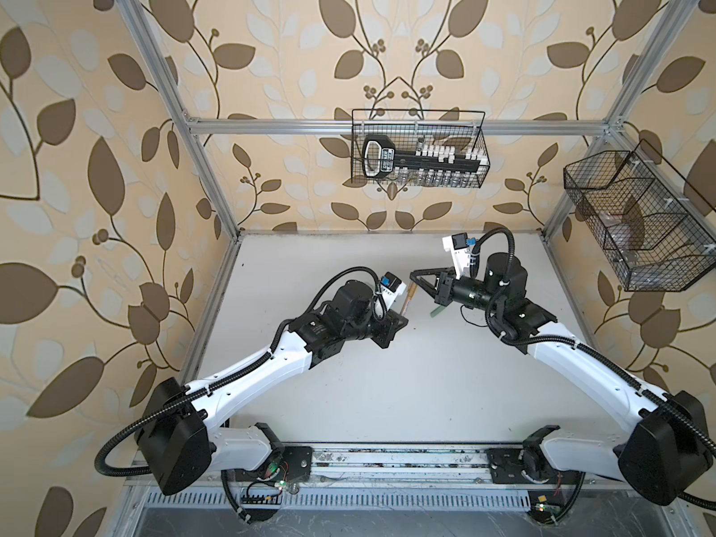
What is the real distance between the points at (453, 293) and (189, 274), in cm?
78.4
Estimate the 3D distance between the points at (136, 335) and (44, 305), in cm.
22.4
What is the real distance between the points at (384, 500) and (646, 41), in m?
1.217
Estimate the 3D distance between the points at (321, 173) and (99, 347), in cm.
72.5
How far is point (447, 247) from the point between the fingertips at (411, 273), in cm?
10.8
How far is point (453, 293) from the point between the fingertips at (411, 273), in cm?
11.1
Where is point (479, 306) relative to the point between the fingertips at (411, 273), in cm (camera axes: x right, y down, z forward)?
12.3, 6.3, -9.0
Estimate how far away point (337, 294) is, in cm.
58.4
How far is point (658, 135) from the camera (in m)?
0.792
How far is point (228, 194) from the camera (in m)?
1.138
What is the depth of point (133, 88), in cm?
76.8
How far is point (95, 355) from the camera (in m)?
0.655
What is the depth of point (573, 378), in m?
0.501
